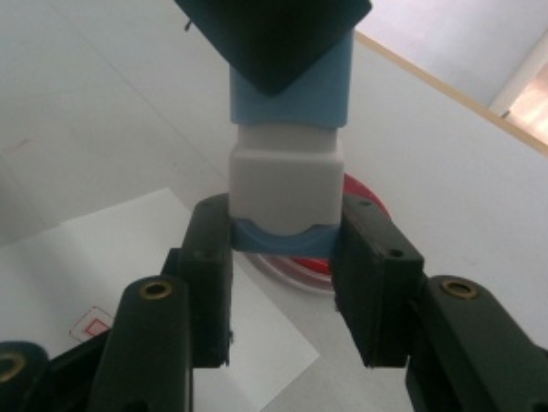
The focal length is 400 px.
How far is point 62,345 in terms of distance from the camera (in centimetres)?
12.8

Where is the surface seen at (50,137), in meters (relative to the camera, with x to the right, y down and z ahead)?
(-0.114, -0.035, 0.193)

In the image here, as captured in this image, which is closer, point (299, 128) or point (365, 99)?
point (299, 128)

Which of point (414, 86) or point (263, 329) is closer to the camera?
point (263, 329)

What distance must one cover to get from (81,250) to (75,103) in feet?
0.349

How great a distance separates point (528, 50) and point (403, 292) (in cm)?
168.4

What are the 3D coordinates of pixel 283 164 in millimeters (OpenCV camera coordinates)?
(2, -8, 82)

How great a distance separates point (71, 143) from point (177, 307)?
0.549ft

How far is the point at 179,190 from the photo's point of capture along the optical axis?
0.196 meters

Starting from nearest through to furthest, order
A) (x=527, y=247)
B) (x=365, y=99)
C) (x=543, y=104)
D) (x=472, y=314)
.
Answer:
(x=472, y=314), (x=527, y=247), (x=365, y=99), (x=543, y=104)

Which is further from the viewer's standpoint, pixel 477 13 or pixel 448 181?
pixel 477 13

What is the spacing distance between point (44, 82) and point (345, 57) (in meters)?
0.215

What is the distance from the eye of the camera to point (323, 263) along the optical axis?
0.171 m

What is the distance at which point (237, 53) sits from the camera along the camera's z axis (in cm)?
8.4

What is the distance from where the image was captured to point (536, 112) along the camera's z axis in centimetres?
242.2

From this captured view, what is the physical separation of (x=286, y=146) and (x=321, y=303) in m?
0.109

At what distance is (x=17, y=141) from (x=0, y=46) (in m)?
0.096

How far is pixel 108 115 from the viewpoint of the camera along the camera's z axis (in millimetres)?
220

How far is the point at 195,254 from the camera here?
0.072m

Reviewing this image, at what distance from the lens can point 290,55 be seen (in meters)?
0.077

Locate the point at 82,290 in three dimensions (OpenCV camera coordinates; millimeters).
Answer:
(-71, 32, 143)

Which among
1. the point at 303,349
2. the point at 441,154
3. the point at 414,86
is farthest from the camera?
the point at 414,86

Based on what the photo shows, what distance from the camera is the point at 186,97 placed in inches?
10.19
